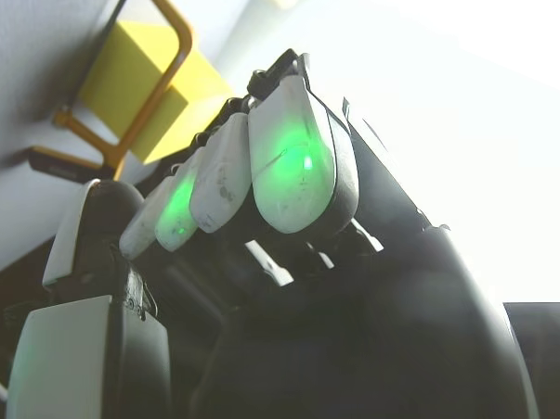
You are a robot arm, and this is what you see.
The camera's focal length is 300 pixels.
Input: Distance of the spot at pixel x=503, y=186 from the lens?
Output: Estimated at 22.7 in.
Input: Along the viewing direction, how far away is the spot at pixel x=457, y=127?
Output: It's 22.2 in away.
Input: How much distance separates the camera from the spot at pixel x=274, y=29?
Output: 23.5 in.
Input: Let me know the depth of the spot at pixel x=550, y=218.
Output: 22.3 in or so.
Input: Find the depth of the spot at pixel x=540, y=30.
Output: Maybe 16.4 in.
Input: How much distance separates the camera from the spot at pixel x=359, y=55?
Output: The camera is 22.7 in from the spot at pixel x=359, y=55.
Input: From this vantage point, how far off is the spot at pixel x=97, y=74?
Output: That's 14.0 in.
